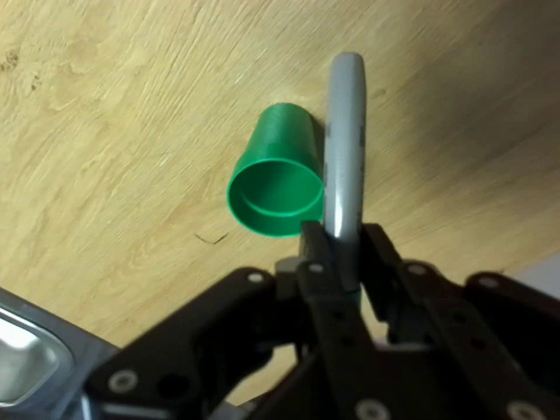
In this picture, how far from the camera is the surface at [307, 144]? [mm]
329 mm
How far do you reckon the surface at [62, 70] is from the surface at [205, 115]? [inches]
5.2 in
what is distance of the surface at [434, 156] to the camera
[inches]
16.3 in
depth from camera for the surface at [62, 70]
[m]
0.374 m
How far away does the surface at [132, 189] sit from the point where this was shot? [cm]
45.0 cm
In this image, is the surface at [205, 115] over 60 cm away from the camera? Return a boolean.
false
